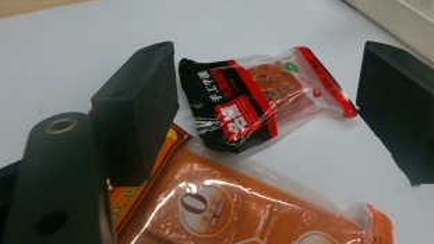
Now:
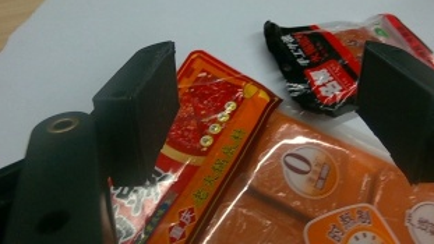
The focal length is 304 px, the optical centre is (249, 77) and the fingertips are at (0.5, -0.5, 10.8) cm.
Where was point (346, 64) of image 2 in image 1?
[254, 100]
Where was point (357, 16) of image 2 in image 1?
[276, 49]
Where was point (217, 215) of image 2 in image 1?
out of view
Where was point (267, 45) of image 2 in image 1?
[180, 83]
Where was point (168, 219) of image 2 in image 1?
out of view
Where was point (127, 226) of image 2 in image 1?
out of view
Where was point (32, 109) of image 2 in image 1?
out of view
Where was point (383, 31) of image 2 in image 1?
[293, 65]
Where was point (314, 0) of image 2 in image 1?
[237, 34]
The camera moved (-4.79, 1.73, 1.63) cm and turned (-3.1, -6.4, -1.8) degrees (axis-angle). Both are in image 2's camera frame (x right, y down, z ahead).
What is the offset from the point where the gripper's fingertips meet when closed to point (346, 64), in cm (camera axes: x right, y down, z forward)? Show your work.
Same point in image 1: (254, 100)
Lens distortion: small
Without the rotation = (254, 100) rotated by (3.1, 6.4, 1.8) degrees = (288, 84)
Disparity in x = 288 − 346 = -58 px
Pixels from centre = 288 − 249 = 39 px
Depth = (focal length × move right − pixels from centre × move ahead) / disparity = (304 × (-4.79) − 39 × 1.63) / (-58) = (-1456.16 − 63.57) / (-58) = -1519.73 / (-58) = 26.2 cm
Right of the camera = (x − centre x) × depth / focal length = (346 − 249) × 26.2 / 304 = 8.4 cm
Down from the camera = (y − centre y) × depth / focal length = (64 − 77) × 26.2 / 304 = -1.1 cm
From the fingertips = (right, down, depth) − fingertips = (8.4, -1.1, 26.2) − (0.5, -0.5, 10.8) = (7.9, -0.6, 15.4) cm
Is that point where the fingertips would close? no
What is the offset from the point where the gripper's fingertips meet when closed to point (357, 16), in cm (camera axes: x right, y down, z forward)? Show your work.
Same point in image 1: (276, 49)
Lens distortion: small
Without the rotation = (276, 49) rotated by (3.1, 6.4, 1.8) degrees = (312, 33)
Disparity in x = 312 − 357 = -45 px
Pixels from centre = 312 − 249 = 63 px
Depth = (focal length × move right − pixels from centre × move ahead) / disparity = (304 × (-4.79) − 63 × 1.63) / (-45) = (-1456.16 − 102.69) / (-45) = -1558.85 / (-45) = 34.6 cm
Right of the camera = (x − centre x) × depth / focal length = (357 − 249) × 34.6 / 304 = 12.3 cm
Down from the camera = (y − centre y) × depth / focal length = (16 − 77) × 34.6 / 304 = -6.9 cm
From the fingertips = (right, down, depth) − fingertips = (12.3, -6.9, 34.6) − (0.5, -0.5, 10.8) = (11.8, -6.4, 23.8) cm
Is that point where the fingertips would close? no
